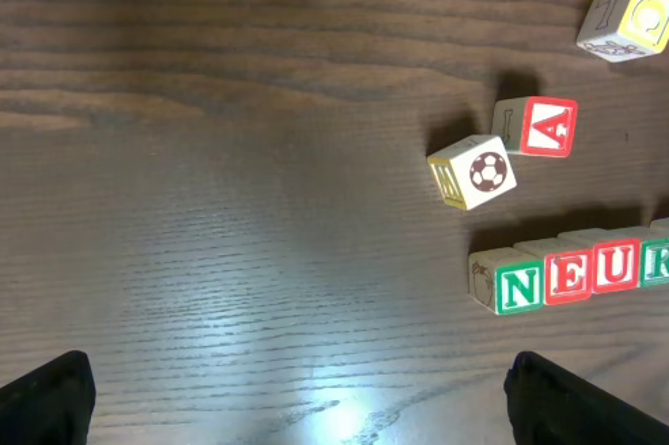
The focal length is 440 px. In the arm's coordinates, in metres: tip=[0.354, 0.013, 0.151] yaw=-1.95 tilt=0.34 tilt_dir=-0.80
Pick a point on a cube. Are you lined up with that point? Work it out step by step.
Cube: pixel (633, 18)
Spot straight below the gripper: (253, 240)
Offset right in the picture ≈ 0.194 m
Offset up in the picture ≈ 0.123 m
Picture right, in the arm's axes = (cos(yaw), sin(yaw)) = (cos(-1.95), sin(-1.95)) = (-0.370, -0.929)
Picture up, in the arm's axes = (-sin(yaw), cos(yaw)) = (0.929, -0.370)
Move = offset right × picture right + offset up × picture up = 0.194 × (-0.370, -0.929) + 0.123 × (0.929, -0.370) = (0.042, -0.226) m
New position = tip + move = (0.354, 0.013) + (0.042, -0.226) = (0.396, -0.213) m
Distance to move = √(0.042² + (-0.226)²) = 0.230 m
Lined up (within 0.02 m)? 0.230 ≥ 0.02, so no
